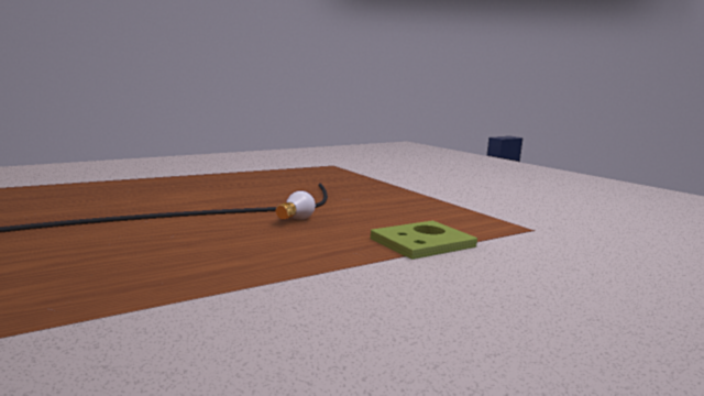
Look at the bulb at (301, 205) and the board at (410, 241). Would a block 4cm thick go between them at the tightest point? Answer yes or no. Yes.
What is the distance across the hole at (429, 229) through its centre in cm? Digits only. 3
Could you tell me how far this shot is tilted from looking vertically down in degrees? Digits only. 76
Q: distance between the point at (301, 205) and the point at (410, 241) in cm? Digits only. 11
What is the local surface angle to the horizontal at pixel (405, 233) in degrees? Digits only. 2
